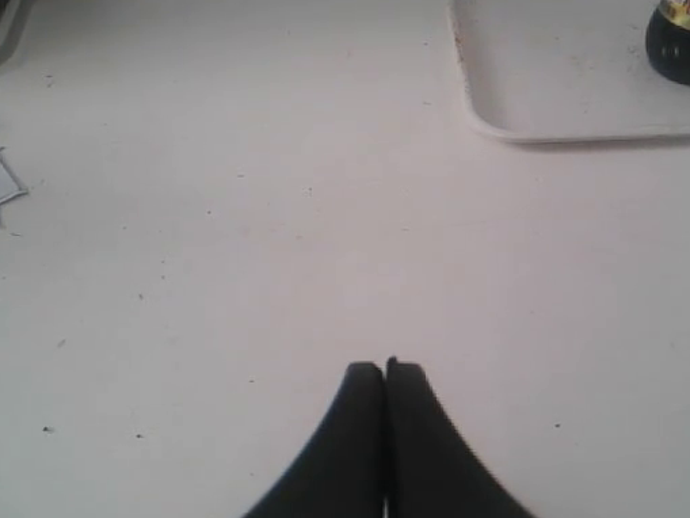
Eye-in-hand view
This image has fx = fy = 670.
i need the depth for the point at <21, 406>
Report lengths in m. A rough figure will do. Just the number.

0.28

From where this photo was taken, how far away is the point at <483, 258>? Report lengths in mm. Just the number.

318

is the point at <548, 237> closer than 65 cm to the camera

Yes.

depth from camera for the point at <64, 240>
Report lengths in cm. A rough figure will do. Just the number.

34

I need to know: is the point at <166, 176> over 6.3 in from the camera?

Yes.

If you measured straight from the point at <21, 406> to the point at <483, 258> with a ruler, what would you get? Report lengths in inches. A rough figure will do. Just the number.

8

